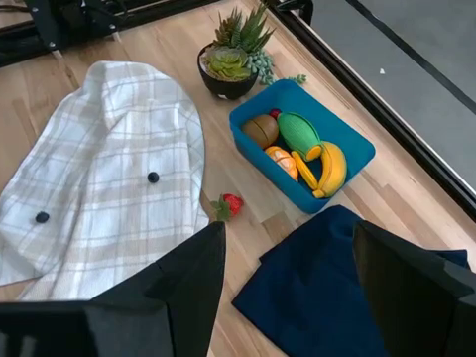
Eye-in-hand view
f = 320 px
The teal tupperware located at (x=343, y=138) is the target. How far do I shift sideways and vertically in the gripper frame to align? 0.108 m to the right / 0.057 m down
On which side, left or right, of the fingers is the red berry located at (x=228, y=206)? left
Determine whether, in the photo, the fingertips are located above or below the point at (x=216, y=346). above
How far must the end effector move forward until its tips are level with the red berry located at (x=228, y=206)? roughly 0.293 m
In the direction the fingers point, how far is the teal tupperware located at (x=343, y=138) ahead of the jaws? roughly 0.377 m
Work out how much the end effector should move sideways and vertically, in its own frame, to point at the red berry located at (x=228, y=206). 0.057 m to the left / 0.129 m down
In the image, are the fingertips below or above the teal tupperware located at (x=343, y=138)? below
